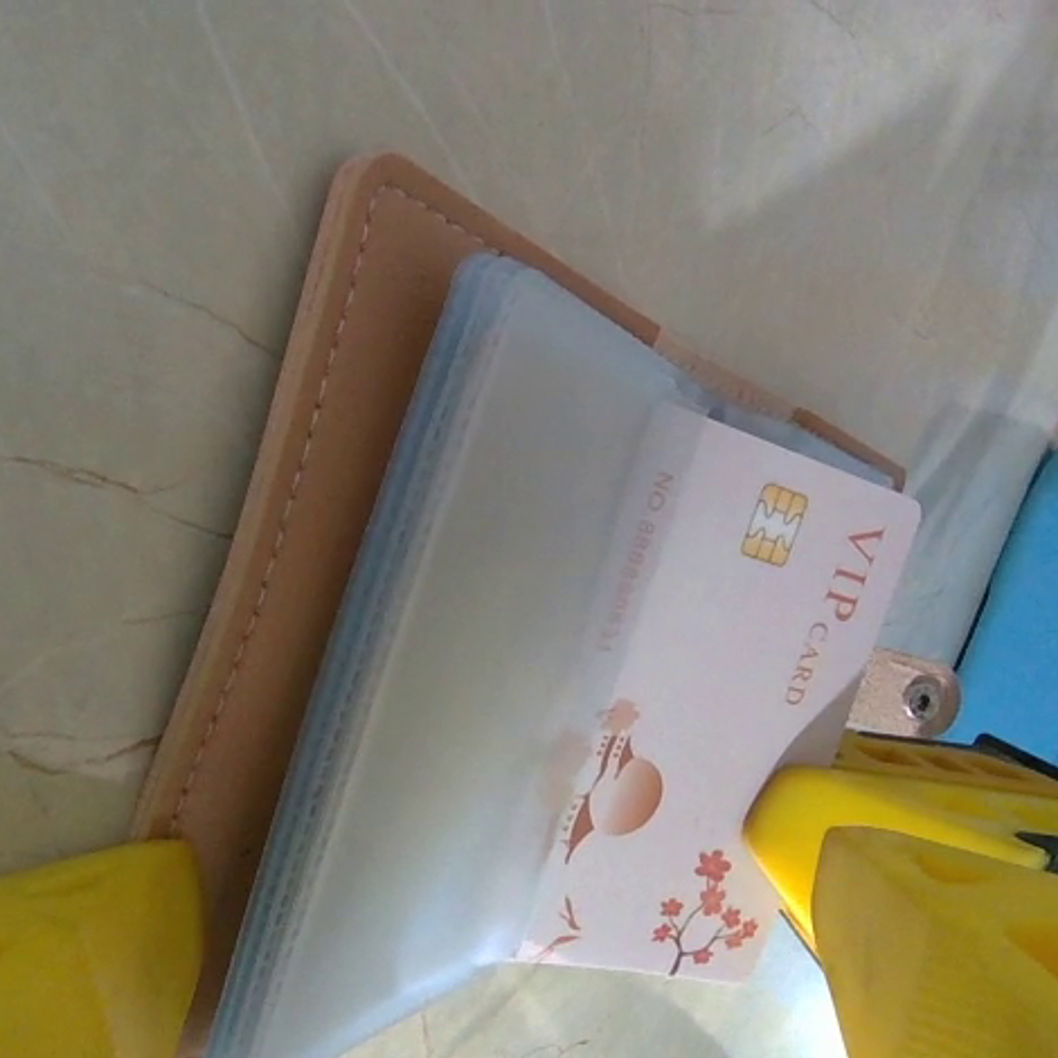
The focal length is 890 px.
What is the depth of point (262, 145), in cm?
7.6
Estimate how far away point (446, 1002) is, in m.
0.15
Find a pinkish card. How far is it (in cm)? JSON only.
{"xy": [755, 561], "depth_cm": 13.1}
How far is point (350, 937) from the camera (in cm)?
10.1
